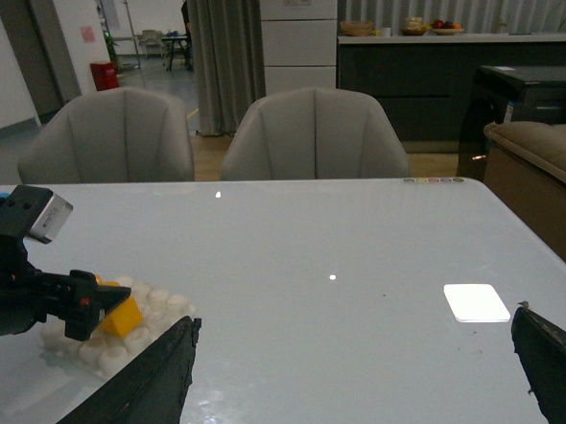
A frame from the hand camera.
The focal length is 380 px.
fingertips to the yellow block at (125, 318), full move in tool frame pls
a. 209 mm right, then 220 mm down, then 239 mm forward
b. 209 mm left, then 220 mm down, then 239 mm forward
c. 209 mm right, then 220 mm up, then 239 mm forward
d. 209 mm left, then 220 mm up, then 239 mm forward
b.
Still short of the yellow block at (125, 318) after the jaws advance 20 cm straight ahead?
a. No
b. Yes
b.
